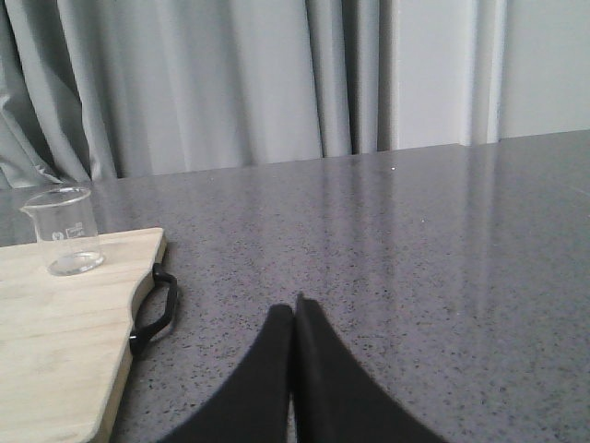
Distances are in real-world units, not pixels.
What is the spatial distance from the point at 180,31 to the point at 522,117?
596 millimetres

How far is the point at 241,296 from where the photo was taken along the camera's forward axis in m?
0.349

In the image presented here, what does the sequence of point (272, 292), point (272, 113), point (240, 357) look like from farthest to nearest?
point (272, 113) > point (272, 292) > point (240, 357)

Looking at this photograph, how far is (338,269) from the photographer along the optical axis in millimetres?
379

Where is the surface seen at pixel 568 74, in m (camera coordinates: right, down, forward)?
(0.467, -0.237, 0.788)

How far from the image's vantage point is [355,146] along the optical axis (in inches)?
31.81

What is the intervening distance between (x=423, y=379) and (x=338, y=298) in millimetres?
98

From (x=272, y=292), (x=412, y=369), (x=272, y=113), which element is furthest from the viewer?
(x=272, y=113)

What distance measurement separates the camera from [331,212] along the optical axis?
51.8 cm

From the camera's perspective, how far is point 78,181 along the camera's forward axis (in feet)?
2.460

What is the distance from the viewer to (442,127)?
797 millimetres

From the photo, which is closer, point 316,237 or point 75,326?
point 75,326

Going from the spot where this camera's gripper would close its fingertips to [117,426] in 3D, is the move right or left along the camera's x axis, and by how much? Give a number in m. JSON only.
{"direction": "left", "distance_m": 0.093}

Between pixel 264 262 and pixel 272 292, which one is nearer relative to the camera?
pixel 272 292

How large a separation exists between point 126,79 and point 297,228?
43.8cm

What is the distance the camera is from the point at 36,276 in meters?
0.371

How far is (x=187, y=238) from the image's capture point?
0.475 meters

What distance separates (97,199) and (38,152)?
17.3cm

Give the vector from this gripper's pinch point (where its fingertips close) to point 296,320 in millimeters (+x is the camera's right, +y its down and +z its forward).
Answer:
(-1, -8, -16)

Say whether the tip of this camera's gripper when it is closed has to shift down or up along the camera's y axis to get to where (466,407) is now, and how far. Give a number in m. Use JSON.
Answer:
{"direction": "down", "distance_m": 0.066}

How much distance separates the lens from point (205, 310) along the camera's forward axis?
33.4 cm

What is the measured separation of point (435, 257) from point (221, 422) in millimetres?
349

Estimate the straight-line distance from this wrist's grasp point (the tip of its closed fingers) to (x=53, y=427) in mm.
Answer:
161

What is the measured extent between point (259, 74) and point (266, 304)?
498 millimetres

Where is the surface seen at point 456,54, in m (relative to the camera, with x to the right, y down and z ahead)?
(0.263, -0.260, 0.755)

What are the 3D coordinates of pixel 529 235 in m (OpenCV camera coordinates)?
(0.212, 0.022, 0.416)

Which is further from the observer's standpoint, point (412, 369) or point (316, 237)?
point (316, 237)
